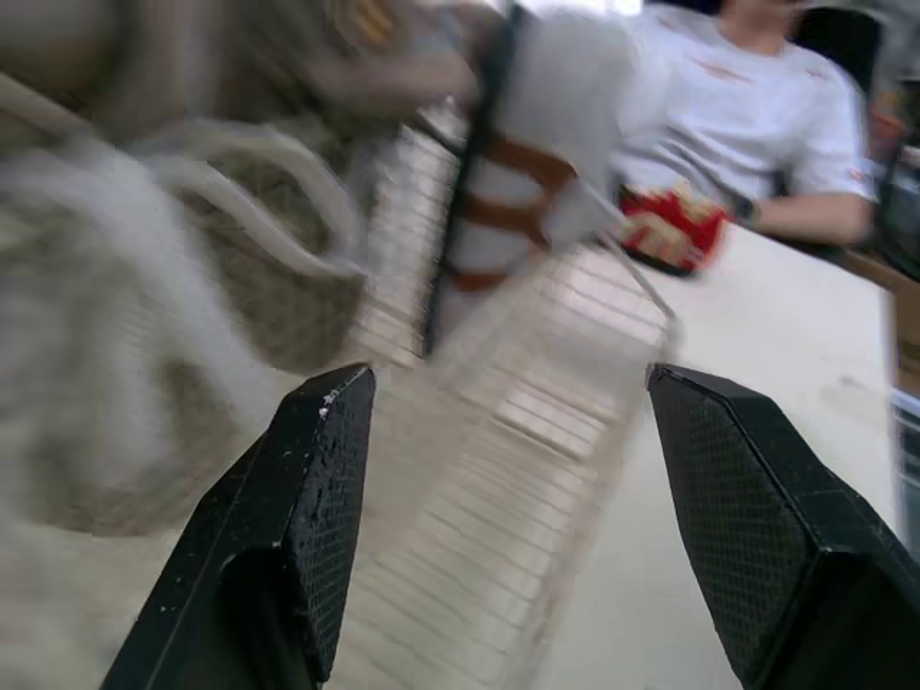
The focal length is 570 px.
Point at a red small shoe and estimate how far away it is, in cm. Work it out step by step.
Pixel: (676, 229)
Edges: (650, 264), (685, 184)
Size in the image = sqrt((685 - 650)^2 + (264 - 184)^2) = 87 px
Physical size ≈ 9.0 cm
Distance = focal length * physical size / size in the image = 570 * 9.0 / 87 = 59.0 cm
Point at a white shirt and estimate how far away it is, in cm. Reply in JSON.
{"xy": [752, 118], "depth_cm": 92.9}
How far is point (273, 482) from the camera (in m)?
0.06
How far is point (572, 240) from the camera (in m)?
0.21
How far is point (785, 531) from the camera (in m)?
0.06
